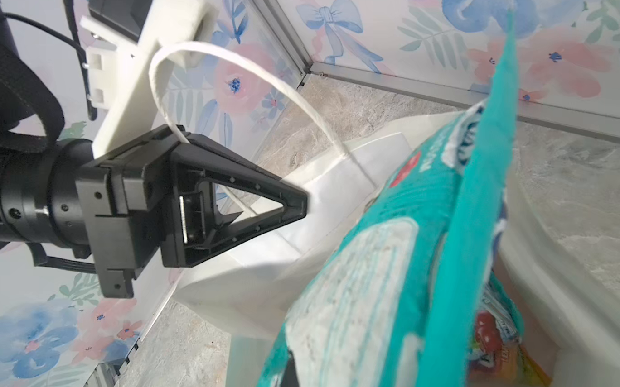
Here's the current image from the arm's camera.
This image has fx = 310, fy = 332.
Operator: Which is closest to the camera between point (298,222) and point (123,286)?
Robot: point (123,286)
Operator: Point (170,384) is how far from the camera? (Unit: m)
Robot: 0.498
Operator: Find the depth of point (85,275). (Unit: m)
Robot: 0.526
Operator: How far away does point (2,279) sit from the point where this was shot? (Unit: m)
Robot: 0.443
